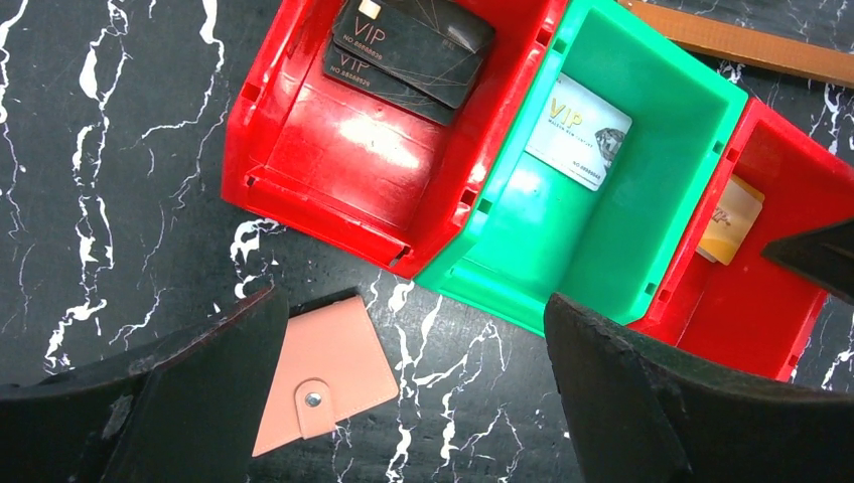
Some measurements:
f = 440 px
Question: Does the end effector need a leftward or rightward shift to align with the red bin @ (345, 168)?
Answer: From what I can see, left.

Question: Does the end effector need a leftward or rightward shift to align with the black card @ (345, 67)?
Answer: From what I can see, left.

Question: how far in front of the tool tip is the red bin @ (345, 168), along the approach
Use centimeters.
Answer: 13.3 cm along the approach axis.

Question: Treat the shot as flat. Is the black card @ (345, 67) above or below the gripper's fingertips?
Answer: The black card @ (345, 67) appears above the gripper's fingertips in the shot.

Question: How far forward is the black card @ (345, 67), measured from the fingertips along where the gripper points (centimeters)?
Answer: About 16.8 cm along the axis.

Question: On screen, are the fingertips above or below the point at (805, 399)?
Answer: In the photo, the fingertips are above the point at (805, 399).

